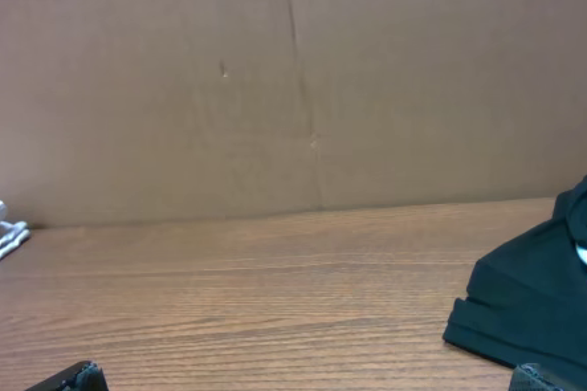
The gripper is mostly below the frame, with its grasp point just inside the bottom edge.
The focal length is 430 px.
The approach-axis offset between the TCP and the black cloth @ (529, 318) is 22.5 cm.
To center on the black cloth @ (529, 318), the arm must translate right.
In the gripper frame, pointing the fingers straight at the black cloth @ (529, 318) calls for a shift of 18.6 cm right and 14.7 cm down.
